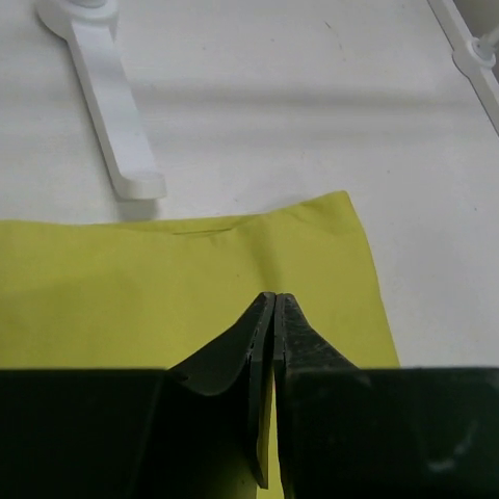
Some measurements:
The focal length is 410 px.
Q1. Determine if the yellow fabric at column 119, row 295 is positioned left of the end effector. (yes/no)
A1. Yes

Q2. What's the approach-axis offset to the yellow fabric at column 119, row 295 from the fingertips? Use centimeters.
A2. 5.5 cm

